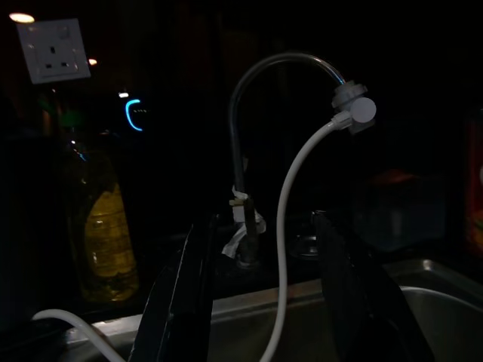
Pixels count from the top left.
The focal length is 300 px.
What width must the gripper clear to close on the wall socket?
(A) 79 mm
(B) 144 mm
A
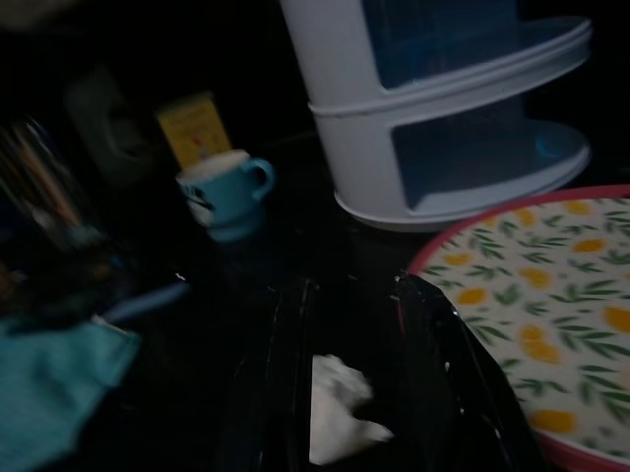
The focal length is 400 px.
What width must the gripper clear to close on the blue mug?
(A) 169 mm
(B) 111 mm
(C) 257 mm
B
